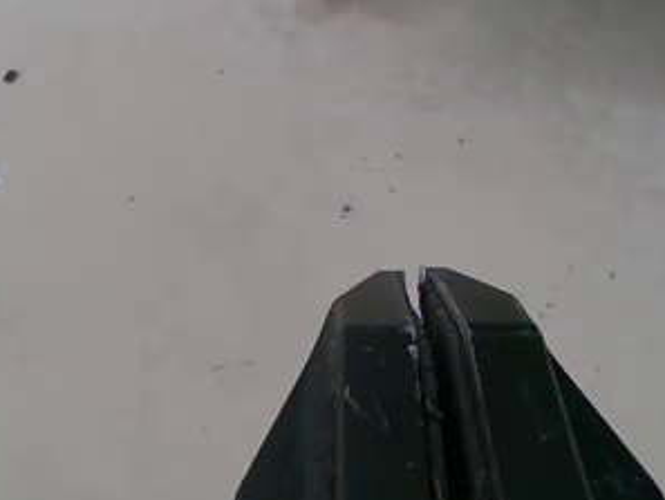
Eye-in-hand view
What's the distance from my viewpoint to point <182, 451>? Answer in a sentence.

The z-distance from the camera to point <182, 451> is 13.5 cm.

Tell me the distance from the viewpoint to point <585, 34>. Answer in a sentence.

Point <585, 34> sits 18.4 cm from the camera.

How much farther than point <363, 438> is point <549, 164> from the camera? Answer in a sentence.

The offset in depth of point <549, 164> relative to point <363, 438> is 10.0 cm.

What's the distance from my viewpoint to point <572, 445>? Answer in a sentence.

Looking through the camera, point <572, 445> is about 6.7 cm away.

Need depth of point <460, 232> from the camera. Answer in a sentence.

The camera sees point <460, 232> at a depth of 15.9 cm.

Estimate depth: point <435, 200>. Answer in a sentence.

The picture puts point <435, 200> at a depth of 16.2 cm.

